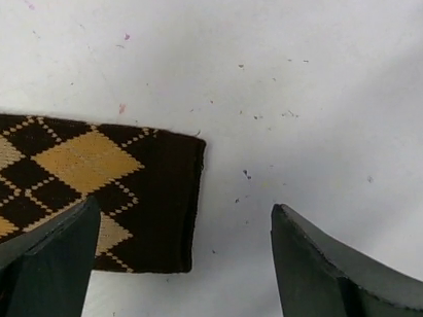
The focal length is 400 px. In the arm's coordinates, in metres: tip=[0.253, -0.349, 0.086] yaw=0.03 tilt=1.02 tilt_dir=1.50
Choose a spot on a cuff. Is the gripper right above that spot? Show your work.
Cuff: pixel (166, 197)
Going straight down, the gripper lands at: (169, 212)
Gap right in the image: about -0.002 m
Gap up in the image: about 0.008 m
Image right, in the arm's axes = (cos(yaw), sin(yaw)) = (cos(0.03), sin(0.03)) = (1.000, 0.030)
Image up, in the arm's axes = (-sin(yaw), cos(yaw)) = (-0.030, 1.000)
Move = gap right * image right + gap up * image up = -0.002 * (1.000, 0.030) + 0.008 * (-0.030, 1.000) = (-0.002, 0.008) m
Target = tip + move = (0.253, -0.349) + (-0.002, 0.008) = (0.251, -0.341) m
Length of the move = sqrt((-0.002)^2 + 0.008^2) = 0.008 m
Lined up (within 0.02 m)? 0.008 < 0.02, so yes
